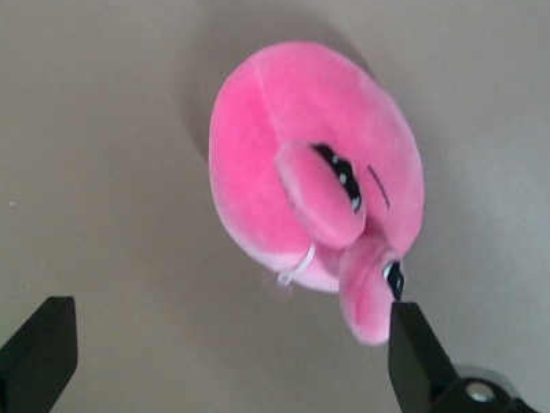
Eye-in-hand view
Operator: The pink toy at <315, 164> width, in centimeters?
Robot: 17.0 centimetres
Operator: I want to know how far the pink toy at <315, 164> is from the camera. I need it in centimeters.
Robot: 27.6 centimetres
